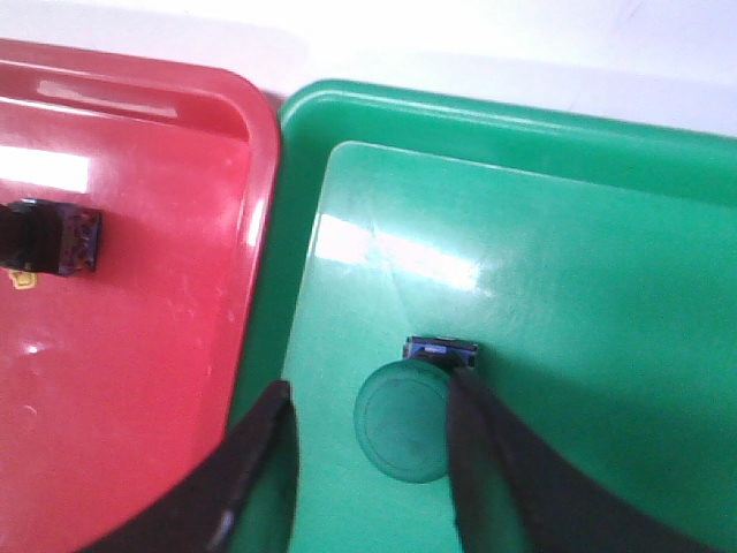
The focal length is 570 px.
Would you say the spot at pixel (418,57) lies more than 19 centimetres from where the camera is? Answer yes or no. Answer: Yes
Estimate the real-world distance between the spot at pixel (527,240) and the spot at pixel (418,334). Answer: Roughly 6.4 centimetres
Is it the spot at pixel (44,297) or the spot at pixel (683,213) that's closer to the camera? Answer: The spot at pixel (683,213)
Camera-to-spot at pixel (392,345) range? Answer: Roughly 26.1 centimetres
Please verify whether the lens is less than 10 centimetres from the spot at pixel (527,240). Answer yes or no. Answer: No
